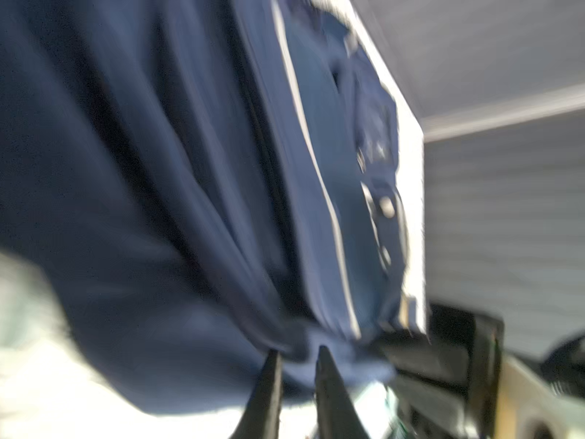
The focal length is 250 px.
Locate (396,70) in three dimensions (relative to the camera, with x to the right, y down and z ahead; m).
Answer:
(0.258, -0.344, 0.603)

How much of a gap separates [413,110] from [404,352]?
783mm

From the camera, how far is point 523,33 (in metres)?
0.47

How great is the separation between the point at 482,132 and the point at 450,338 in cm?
79.4

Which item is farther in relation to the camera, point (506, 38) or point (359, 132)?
point (506, 38)

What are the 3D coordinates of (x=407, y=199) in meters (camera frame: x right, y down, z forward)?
(0.304, -0.050, 0.645)

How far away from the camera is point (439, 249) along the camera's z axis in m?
0.78

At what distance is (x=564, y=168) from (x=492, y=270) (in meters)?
0.29

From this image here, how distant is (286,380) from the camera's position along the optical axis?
102 mm

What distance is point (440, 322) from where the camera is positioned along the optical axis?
190 millimetres

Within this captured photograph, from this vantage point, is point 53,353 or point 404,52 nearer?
point 53,353

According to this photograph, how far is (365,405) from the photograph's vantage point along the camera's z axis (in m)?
0.40

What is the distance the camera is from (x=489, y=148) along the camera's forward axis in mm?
718

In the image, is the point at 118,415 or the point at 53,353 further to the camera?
the point at 118,415

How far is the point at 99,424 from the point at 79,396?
0.070 feet

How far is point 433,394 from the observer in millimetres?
157

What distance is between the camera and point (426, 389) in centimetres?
15.8
